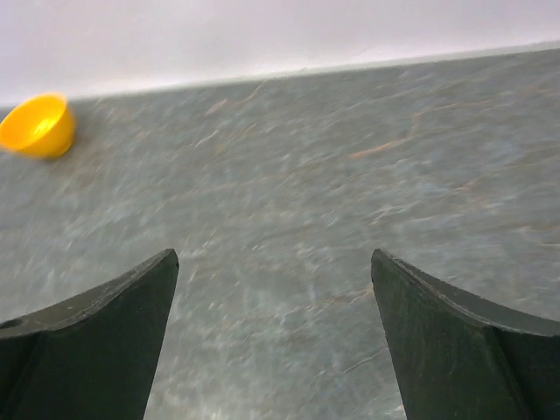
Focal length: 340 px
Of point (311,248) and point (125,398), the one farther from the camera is point (311,248).
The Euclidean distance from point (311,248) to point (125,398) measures 284 mm.
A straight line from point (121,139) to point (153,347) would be 489 mm long.
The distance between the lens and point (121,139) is 536 mm.
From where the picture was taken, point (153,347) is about 121 mm away.
